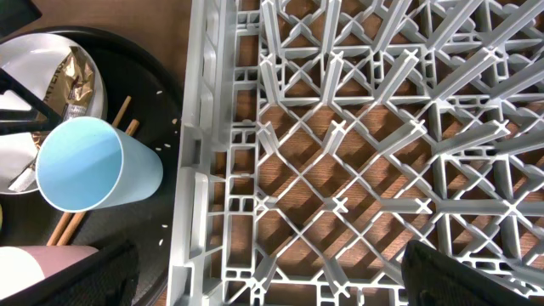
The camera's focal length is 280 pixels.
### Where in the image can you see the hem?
I'd need a view that shows the hem, and this one doesn't.

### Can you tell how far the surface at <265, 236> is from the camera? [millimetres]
roughly 274 mm

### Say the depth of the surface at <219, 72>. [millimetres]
roughly 253 mm

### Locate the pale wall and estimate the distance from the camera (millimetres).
No pale wall in view, so I can't say.

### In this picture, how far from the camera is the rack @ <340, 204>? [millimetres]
roughly 240 mm

